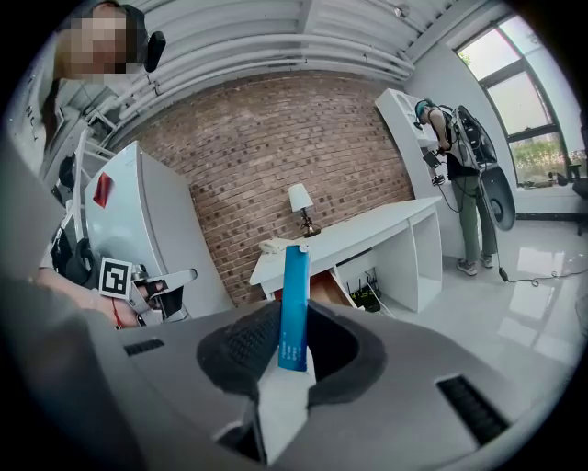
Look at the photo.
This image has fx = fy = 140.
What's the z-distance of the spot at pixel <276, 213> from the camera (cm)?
about 106.6 centimeters

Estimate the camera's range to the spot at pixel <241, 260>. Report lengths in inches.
about 40.9 inches

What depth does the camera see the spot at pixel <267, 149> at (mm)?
about 1027 millimeters

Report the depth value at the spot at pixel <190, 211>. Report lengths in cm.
about 83.2 centimeters

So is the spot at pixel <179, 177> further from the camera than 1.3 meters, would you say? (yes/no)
no

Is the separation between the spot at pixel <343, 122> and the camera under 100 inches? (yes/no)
yes

